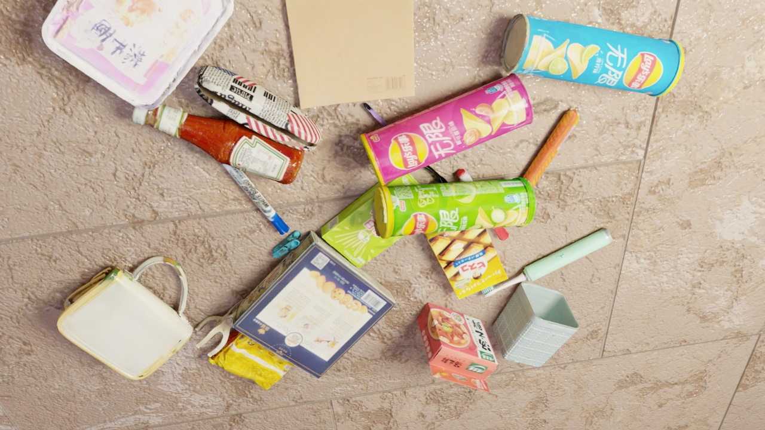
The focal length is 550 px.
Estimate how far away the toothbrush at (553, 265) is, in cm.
89.0
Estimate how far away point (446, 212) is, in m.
0.714
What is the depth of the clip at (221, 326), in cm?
87.3
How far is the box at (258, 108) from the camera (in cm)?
67.0
